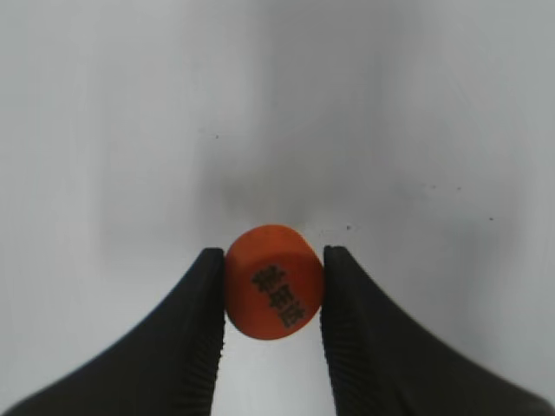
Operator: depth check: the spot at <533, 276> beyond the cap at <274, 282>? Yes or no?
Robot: yes
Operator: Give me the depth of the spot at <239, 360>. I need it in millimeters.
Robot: 152 mm
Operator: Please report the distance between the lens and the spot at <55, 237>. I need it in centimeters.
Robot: 15.0 cm
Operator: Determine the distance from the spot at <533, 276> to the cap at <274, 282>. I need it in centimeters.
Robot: 9.3 cm
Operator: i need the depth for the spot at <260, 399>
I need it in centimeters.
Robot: 15.3 cm
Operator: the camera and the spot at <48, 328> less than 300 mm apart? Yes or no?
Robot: yes
